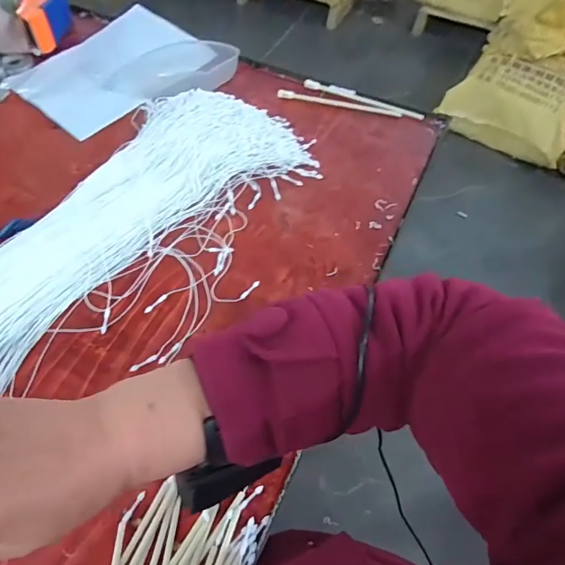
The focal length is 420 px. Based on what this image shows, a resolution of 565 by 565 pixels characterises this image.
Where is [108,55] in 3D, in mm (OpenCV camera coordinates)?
(-304, -388, 737)

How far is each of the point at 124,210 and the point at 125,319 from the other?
6.26 inches

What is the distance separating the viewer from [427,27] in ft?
7.184

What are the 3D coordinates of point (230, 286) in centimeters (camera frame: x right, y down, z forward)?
(-6.4, 0.7, 50.5)

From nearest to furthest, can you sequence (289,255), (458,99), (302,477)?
(289,255)
(302,477)
(458,99)

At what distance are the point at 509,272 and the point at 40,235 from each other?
1.433 meters

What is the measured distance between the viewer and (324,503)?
966 millimetres

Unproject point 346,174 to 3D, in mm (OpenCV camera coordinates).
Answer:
(87, -150, 634)

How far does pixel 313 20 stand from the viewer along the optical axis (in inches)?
88.76

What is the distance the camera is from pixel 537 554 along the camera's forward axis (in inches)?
5.98

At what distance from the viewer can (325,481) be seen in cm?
99.2

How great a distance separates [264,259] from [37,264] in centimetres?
27.9

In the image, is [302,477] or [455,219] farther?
[455,219]

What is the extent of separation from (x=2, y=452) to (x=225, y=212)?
42.9 centimetres

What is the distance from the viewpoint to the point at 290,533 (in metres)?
0.415

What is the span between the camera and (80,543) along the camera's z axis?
34.0cm

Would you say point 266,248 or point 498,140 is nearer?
point 266,248

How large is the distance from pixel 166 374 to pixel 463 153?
5.306 feet

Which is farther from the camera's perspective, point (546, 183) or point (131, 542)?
point (546, 183)

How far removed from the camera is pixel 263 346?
0.225 metres

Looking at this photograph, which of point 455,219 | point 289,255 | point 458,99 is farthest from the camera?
point 458,99

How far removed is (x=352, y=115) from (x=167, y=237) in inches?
14.44

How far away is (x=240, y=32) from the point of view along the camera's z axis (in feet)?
7.866
